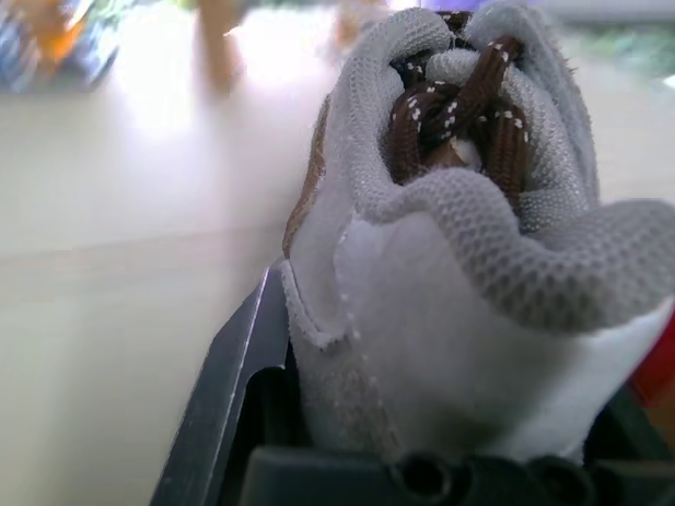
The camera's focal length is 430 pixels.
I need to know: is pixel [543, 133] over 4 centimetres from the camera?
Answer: yes
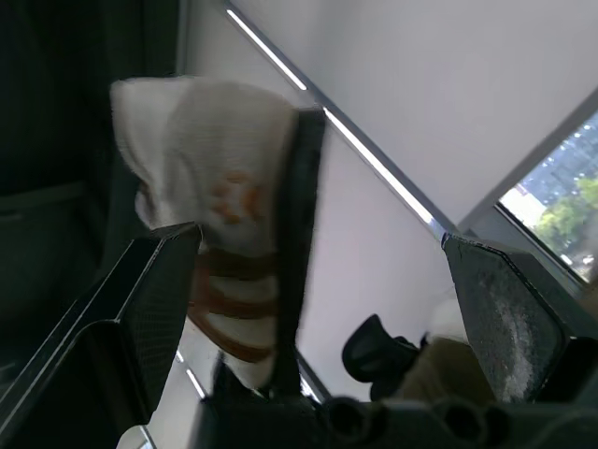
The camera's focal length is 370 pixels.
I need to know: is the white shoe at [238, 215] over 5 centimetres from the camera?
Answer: yes
